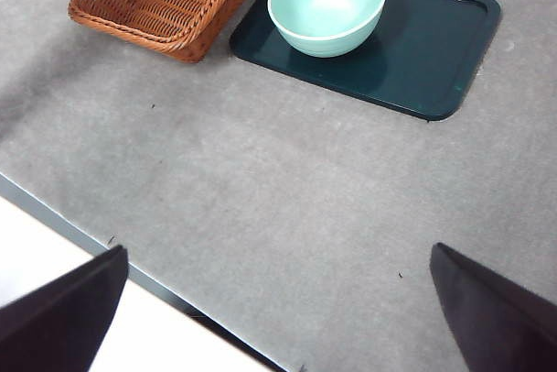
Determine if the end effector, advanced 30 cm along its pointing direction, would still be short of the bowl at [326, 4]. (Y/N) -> Y
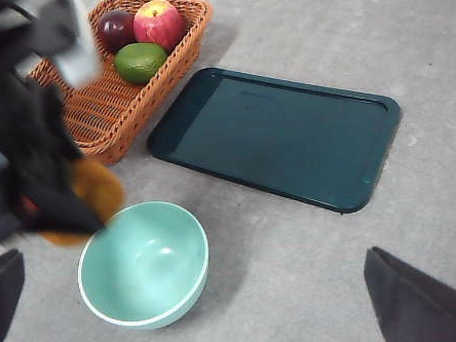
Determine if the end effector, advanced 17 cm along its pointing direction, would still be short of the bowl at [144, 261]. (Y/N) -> Y
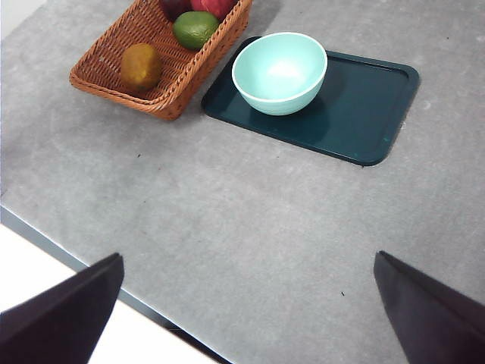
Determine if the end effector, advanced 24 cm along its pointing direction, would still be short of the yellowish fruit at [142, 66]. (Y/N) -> Y
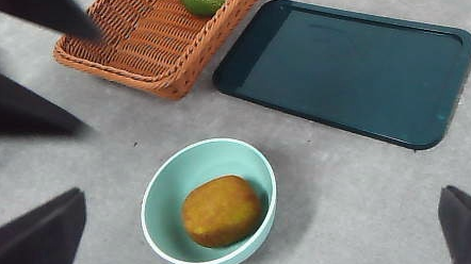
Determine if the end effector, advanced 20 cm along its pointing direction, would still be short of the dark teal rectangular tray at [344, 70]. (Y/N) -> Y
